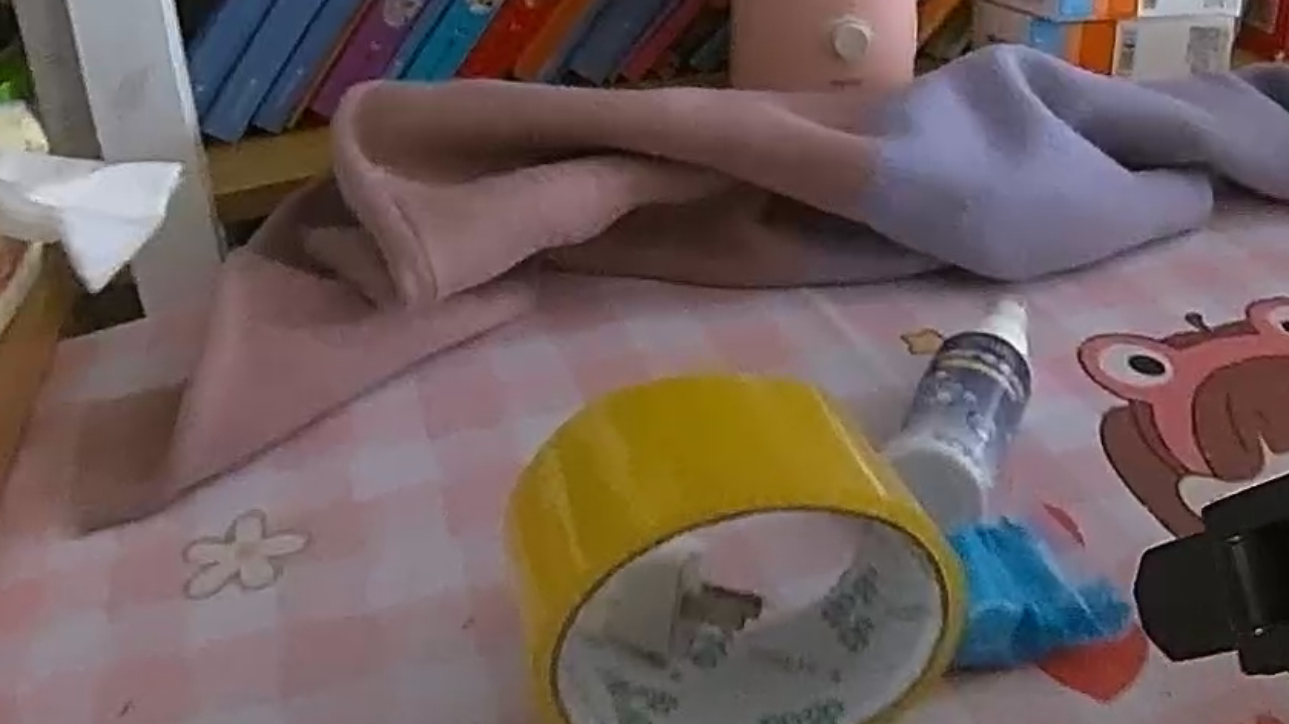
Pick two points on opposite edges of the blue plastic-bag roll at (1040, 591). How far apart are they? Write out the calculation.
Physical size ≈ 3.2 cm
Edges: (1037, 536), (1045, 662)
Size in pixels = √((1045 − 1037)² + (662 − 536)²) = 126 px
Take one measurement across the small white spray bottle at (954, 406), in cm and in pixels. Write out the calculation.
Physical size ≈ 3.2 cm
Edges: (915, 392), (1018, 430)
Size in pixels = √((1018 − 915)² + (430 − 392)²) = 110 px
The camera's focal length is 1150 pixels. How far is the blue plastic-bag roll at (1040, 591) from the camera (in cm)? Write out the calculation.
Distance = focal length × physical size ÷ size in pixels = 1150 × 3.2 ÷ 126 = 29.2 cm
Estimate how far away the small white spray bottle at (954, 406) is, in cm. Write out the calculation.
Distance = focal length × physical size ÷ size in pixels = 1150 × 3.2 ÷ 110 = 33.5 cm
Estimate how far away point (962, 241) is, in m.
0.41
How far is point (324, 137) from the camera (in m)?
0.49
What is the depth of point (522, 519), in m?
0.23
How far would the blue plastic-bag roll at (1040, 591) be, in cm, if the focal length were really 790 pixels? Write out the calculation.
Distance = focal length × physical size ÷ size in pixels = 790 × 3.2 ÷ 126 = 20.1 cm
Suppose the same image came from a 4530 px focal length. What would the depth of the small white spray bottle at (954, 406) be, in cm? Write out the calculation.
Distance = focal length × physical size ÷ size in pixels = 4530 × 3.2 ÷ 110 = 131.8 cm
